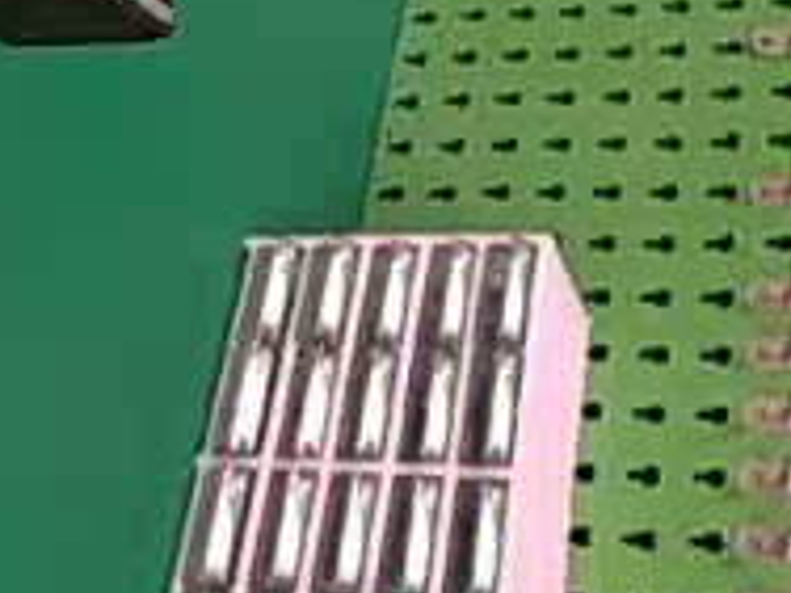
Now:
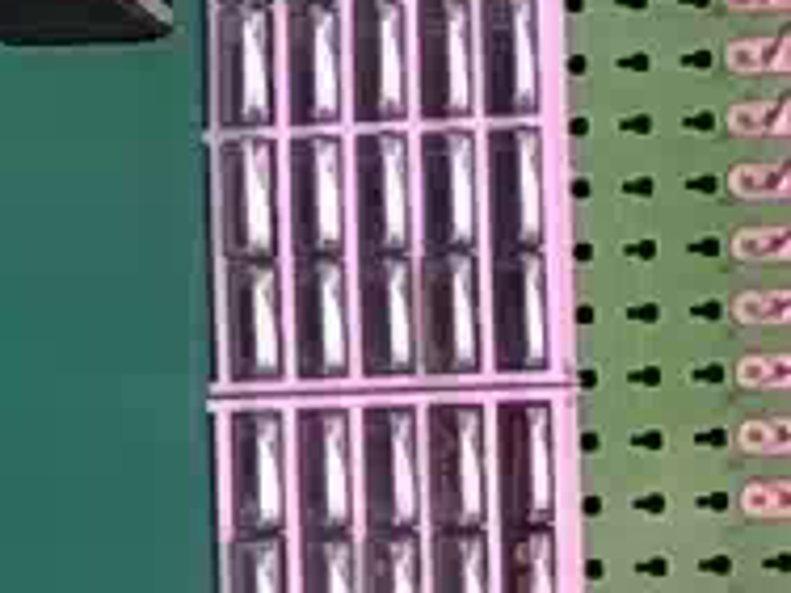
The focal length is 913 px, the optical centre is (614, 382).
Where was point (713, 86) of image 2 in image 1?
[727, 442]
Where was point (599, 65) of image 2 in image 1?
[615, 411]
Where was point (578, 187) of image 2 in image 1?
[577, 534]
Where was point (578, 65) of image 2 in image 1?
[593, 410]
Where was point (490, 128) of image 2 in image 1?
[460, 477]
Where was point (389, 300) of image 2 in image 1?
out of view
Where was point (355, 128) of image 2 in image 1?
[332, 465]
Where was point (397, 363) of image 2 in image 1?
out of view
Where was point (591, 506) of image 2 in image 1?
out of view
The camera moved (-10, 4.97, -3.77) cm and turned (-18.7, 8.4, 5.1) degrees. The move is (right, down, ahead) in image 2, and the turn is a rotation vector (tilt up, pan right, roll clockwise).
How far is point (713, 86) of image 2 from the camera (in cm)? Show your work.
Same point in image 1: (727, 442)
Lens distortion: small
Without the rotation = (727, 442) rotated by (18.7, -8.4, -5.1) degrees = (584, 134)
Shift in x = 584 − 713 = -129 px
Pixels from centre = 584 − 614 = -30 px
Depth = (focal length × move right − pixels from centre × move ahead) ÷ shift = (913 × (-10) − (-30) × (-3.77)) ÷ (-129) = (-9130 − 113.1) ÷ (-129) = -9243.1 ÷ (-129) = 71.7 cm
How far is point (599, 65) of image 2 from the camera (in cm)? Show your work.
Same point in image 1: (615, 411)
Lens distortion: small
Without the rotation = (615, 411) rotated by (18.7, -8.4, -5.1) degrees = (465, 109)
Shift in x = 465 − 599 = -134 px
Pixels from centre = 465 − 614 = -149 px
Depth = (focal length × move right − pixels from centre × move ahead) ÷ shift = (913 × (-10) − (-149) × (-3.77)) ÷ (-134) = (-9130 − 561.73) ÷ (-134) = -9691.73 ÷ (-134) = 72.3 cm
